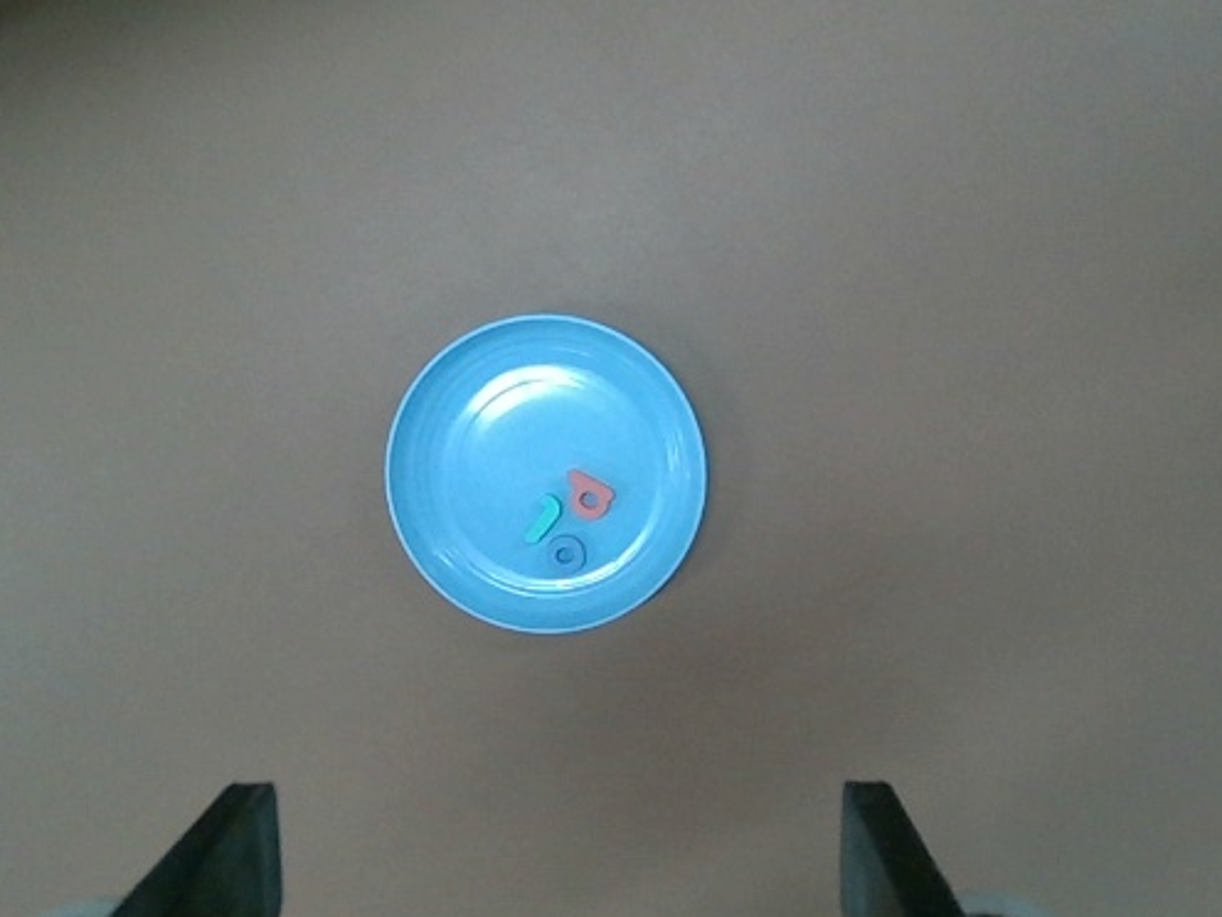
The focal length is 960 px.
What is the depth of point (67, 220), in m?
0.600
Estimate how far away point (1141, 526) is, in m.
0.612
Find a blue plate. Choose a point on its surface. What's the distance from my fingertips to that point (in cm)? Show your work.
Where the fingertips would meet: pixel (563, 803), depth ≈ 16.4 cm
Blue plate: pixel (548, 479), depth ≈ 60.6 cm
Ahead = object depth - fingertip depth = 60.6 - 16.4 = 44.2 cm
Right of the fingertips ≈ -3.7 cm
Down from the fingertips ≈ -3.8 cm
Straight-line distance = √(ahead² + right² + down²) = √(44.2² + (-3.7)² + (-3.8)²) = 44.5 cm
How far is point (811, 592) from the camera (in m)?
0.617
